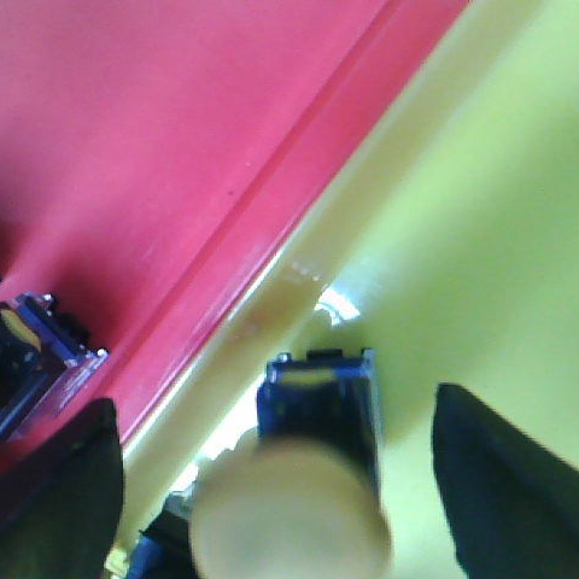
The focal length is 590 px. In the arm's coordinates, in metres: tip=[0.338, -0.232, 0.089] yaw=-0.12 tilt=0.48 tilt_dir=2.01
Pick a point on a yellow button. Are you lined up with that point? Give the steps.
Yellow button: at (292, 520)
Where the gripper would land: (281, 437)
Offset right in the image ≈ 0.005 m
Offset up in the image ≈ -0.011 m
Image right, in the arm's axes = (cos(yaw), sin(yaw)) = (cos(-0.12), sin(-0.12)) = (0.993, -0.120)
Image up, in the arm's axes = (-sin(yaw), cos(yaw)) = (0.120, 0.993)
Move = offset right × image right + offset up × image up = 0.005 × (0.993, -0.120) + (-0.011) × (0.120, 0.993) = (0.004, -0.012) m
Goal = tip + move = (0.338, -0.232) + (0.004, -0.012) = (0.342, -0.244) m
Distance to move = √(0.004² + (-0.012)²) = 0.013 m
Lined up (within 0.02 m)? 0.013 < 0.02, so yes
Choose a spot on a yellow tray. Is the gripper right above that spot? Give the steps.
Yellow tray: at (515, 217)
Where the gripper would land: (281, 437)
Offset right in the image ≈ 0.053 m
Offset up in the image ≈ 0.049 m
Image right, in the arm's axes = (cos(yaw), sin(yaw)) = (cos(-0.12), sin(-0.12)) = (0.993, -0.120)
Image up, in the arm's axes = (-sin(yaw), cos(yaw)) = (0.120, 0.993)
Move = offset right × image right + offset up × image up = 0.053 × (0.993, -0.120) + 0.049 × (0.120, 0.993) = (0.059, 0.042) m
Goal = tip + move = (0.338, -0.232) + (0.059, 0.042) = (0.397, -0.190) m
Distance to move = √(0.059² + 0.042²) = 0.072 m
Lined up (within 0.02 m)? 0.072 ≥ 0.02, so no
